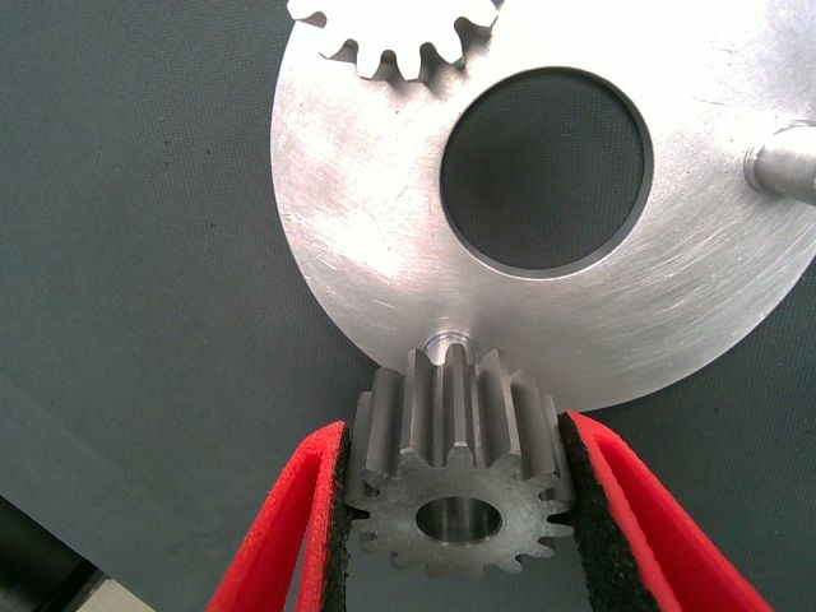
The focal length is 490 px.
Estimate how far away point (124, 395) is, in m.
0.174
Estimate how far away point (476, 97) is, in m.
0.116
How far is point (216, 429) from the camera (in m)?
0.175
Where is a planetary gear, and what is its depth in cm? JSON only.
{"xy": [457, 481], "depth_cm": 8.2}
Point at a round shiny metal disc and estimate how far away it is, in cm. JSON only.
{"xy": [613, 325], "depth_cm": 13.5}
